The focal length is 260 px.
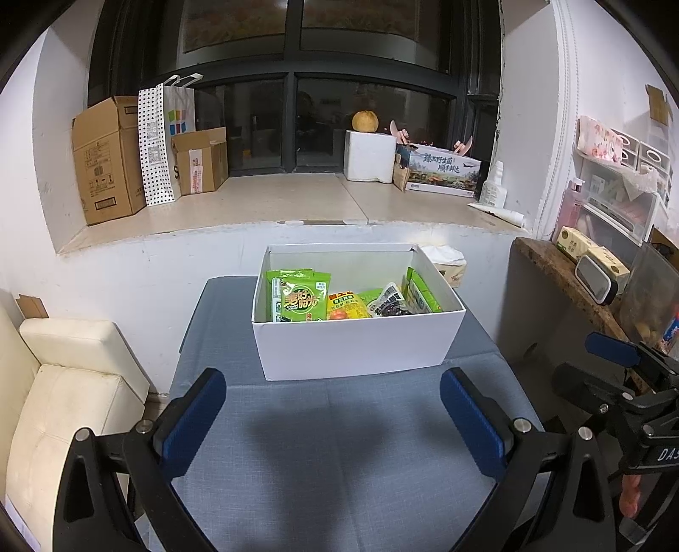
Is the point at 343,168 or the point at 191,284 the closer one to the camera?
the point at 191,284

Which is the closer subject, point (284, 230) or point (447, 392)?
point (447, 392)

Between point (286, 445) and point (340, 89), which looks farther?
point (340, 89)

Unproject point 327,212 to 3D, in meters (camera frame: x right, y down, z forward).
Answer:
(-0.017, -0.187, 0.578)

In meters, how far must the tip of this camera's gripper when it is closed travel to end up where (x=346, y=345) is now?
0.203

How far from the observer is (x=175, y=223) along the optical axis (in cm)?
52.8

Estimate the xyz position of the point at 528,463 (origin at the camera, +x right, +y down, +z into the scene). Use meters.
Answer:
(0.055, 0.048, 0.046)

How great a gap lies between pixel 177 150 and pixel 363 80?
0.731 meters

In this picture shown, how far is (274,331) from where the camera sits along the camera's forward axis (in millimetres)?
299

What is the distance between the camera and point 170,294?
22.86 inches

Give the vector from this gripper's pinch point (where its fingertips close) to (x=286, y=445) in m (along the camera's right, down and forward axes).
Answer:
(-0.061, 0.157, 0.157)

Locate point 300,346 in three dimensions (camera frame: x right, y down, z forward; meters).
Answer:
(-0.043, 0.065, 0.320)

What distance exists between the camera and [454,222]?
23.70 inches

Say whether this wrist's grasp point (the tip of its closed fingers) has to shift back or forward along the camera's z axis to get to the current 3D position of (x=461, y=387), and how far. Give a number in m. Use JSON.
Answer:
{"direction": "back", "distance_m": 0.039}

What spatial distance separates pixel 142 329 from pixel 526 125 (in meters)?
1.371

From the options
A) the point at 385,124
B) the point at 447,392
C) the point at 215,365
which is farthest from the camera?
the point at 385,124

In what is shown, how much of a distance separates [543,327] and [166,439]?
1.405 m

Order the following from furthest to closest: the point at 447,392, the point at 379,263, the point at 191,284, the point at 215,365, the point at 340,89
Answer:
the point at 340,89
the point at 191,284
the point at 379,263
the point at 215,365
the point at 447,392

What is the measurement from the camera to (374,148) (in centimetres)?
78.2

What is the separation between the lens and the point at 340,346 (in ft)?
1.083

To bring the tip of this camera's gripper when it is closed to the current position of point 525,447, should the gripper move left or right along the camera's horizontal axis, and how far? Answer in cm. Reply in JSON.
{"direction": "right", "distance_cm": 5.8}

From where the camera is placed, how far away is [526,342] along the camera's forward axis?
3.281ft

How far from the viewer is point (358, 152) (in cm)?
78.8

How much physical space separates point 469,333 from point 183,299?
0.674 m

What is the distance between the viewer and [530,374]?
1.034 m

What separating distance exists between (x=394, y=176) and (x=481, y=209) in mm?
323

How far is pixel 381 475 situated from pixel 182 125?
108.5 centimetres
